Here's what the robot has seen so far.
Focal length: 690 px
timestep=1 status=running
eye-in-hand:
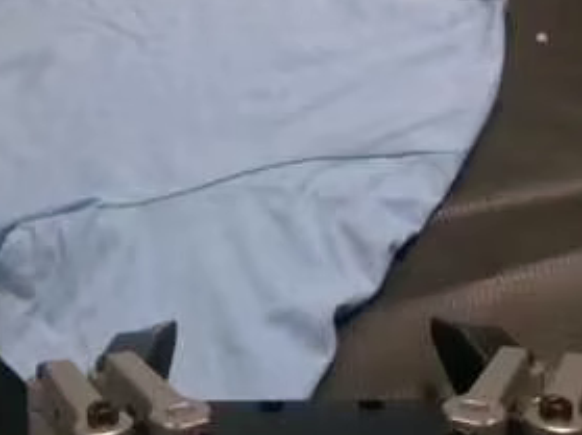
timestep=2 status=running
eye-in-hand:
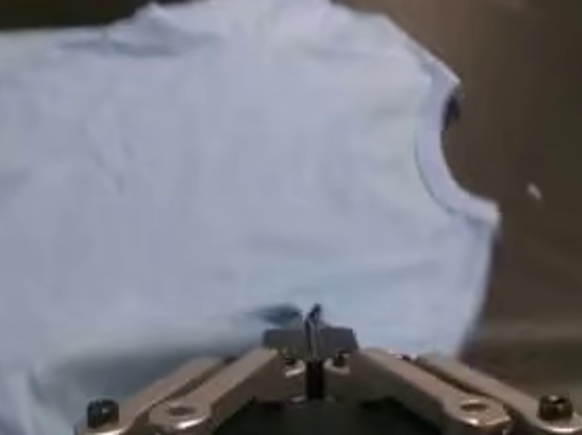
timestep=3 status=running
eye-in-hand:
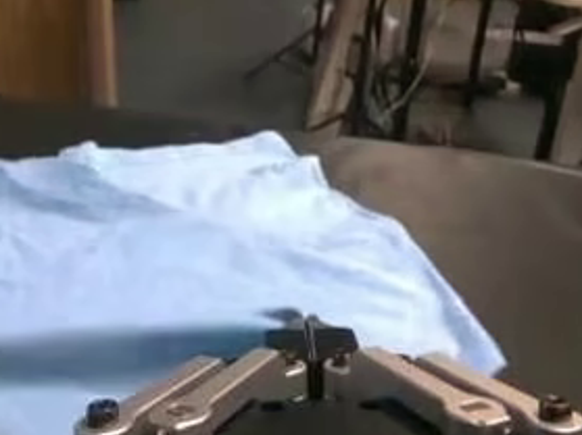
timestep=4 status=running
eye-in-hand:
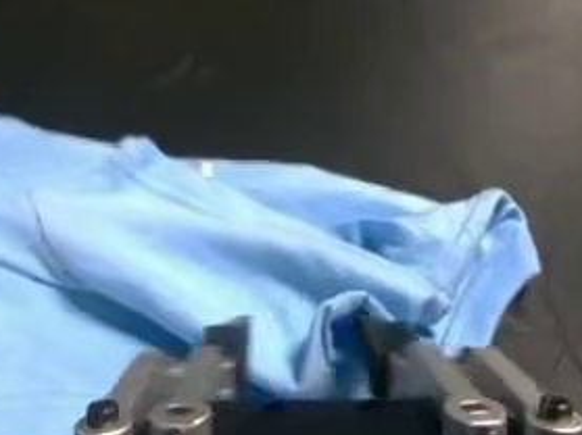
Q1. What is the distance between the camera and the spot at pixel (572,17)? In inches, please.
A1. 18.6 inches.

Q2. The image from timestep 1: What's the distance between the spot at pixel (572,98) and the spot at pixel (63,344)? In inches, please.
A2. 10.1 inches.

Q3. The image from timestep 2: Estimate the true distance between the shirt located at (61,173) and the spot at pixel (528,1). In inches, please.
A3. 18.5 inches.

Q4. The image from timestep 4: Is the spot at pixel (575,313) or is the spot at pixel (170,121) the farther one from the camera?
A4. The spot at pixel (170,121).

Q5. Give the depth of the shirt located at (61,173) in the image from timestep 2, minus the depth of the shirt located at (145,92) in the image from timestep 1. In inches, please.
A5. 2.9 inches.

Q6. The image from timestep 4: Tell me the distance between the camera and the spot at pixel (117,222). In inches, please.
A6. 10.8 inches.

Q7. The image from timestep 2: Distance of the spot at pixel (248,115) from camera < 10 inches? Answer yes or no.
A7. No.

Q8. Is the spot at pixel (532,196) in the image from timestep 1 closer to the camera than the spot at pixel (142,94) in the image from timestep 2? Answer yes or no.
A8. Yes.

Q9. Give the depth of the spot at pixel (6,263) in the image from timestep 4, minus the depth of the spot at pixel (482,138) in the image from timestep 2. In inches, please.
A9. -7.9 inches.

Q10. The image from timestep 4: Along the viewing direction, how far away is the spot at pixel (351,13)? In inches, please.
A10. 18.1 inches.

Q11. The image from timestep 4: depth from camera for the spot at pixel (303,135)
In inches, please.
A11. 14.2 inches.

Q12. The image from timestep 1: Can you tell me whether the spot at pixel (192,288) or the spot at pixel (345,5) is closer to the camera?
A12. The spot at pixel (192,288).

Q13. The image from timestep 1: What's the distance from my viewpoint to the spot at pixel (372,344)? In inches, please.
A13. 10.6 inches.

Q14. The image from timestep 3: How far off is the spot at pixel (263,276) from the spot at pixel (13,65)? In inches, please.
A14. 70.2 inches.

